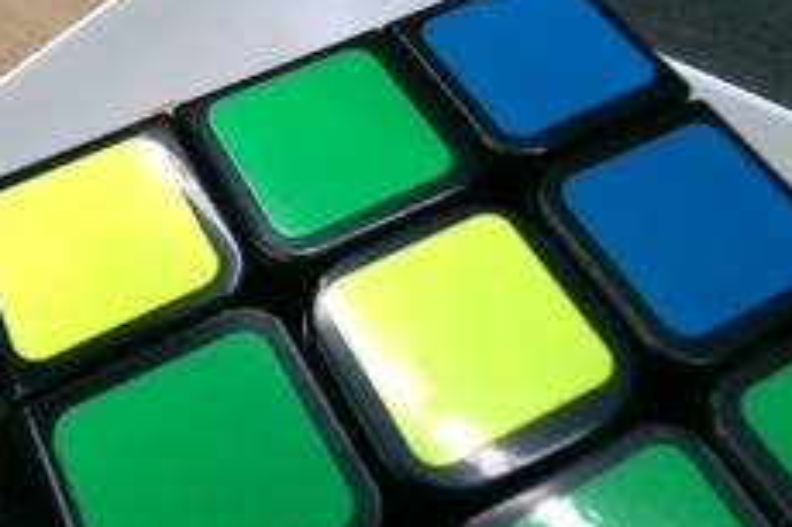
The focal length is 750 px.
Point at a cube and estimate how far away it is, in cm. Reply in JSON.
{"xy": [473, 373], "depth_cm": 6.6}
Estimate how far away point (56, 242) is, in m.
0.073
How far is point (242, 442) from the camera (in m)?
0.064
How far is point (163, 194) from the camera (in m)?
0.076
